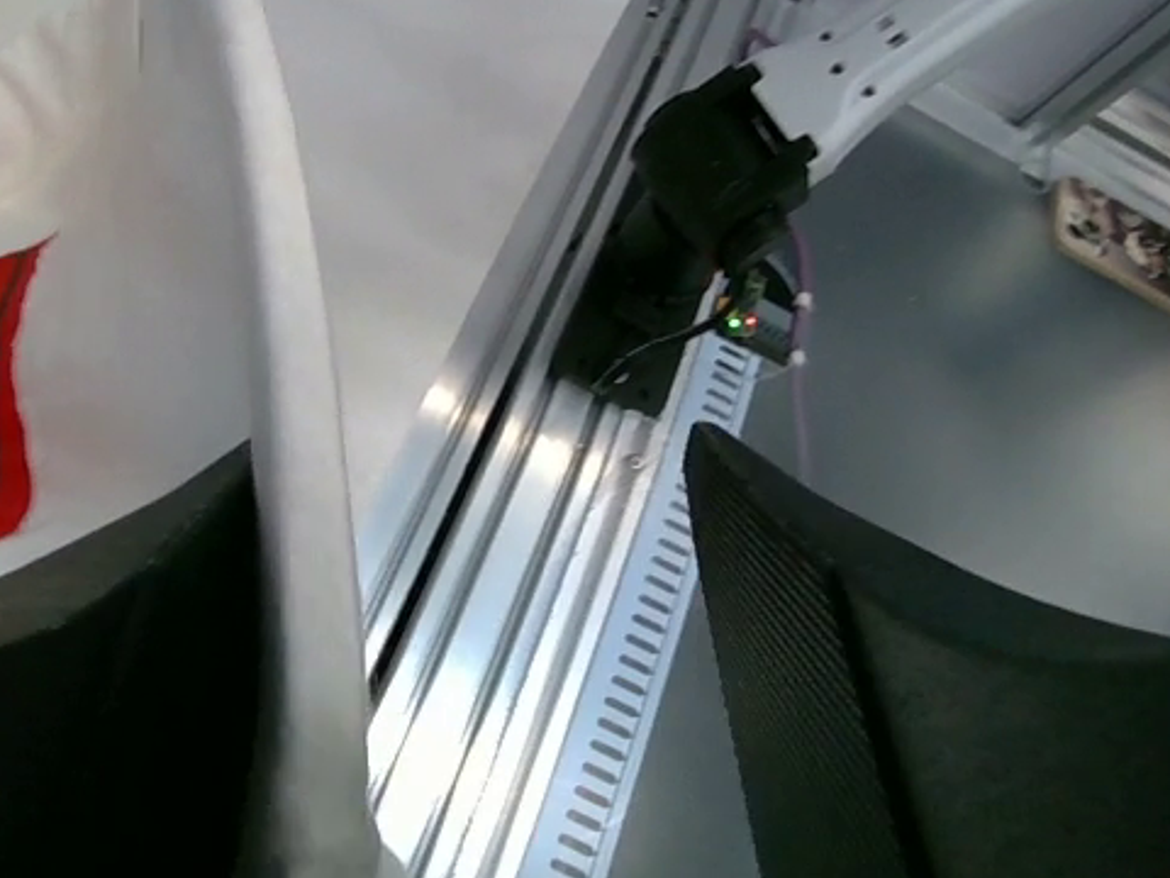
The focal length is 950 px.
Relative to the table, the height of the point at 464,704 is 0.0 cm.
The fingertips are 33.1 cm off the table.
